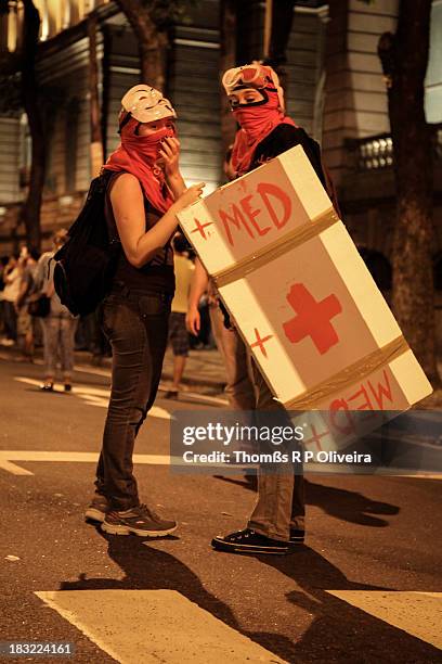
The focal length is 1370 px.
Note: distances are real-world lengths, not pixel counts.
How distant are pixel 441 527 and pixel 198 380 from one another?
1126cm

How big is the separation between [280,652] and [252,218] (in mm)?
1559

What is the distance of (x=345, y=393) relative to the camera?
5.02 meters

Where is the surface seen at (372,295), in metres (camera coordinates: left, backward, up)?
(-0.56, -5.09, 0.13)

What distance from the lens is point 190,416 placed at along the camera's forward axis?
1318 cm

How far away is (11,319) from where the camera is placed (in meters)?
27.0

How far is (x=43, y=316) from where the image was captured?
15250 mm

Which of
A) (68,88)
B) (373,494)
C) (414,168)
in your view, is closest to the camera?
(373,494)

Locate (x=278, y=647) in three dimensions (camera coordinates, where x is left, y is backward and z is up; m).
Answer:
(-0.19, -4.54, -1.04)

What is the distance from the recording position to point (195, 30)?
4022cm

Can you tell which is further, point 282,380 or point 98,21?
point 98,21

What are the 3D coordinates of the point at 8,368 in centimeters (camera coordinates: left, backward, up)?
(284, -1828, -48)

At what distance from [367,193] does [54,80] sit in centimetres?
2273

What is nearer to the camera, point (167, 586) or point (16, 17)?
point (167, 586)

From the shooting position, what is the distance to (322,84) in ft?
115

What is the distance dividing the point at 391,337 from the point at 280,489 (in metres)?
1.15

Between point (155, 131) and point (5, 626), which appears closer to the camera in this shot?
point (5, 626)

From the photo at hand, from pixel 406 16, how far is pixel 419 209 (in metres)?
2.39

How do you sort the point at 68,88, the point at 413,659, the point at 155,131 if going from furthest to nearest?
1. the point at 68,88
2. the point at 155,131
3. the point at 413,659

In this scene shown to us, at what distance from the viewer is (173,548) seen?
20.0ft

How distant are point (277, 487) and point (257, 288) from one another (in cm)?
127

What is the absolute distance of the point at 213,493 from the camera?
25.6 ft

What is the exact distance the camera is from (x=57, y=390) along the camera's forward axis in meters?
14.9
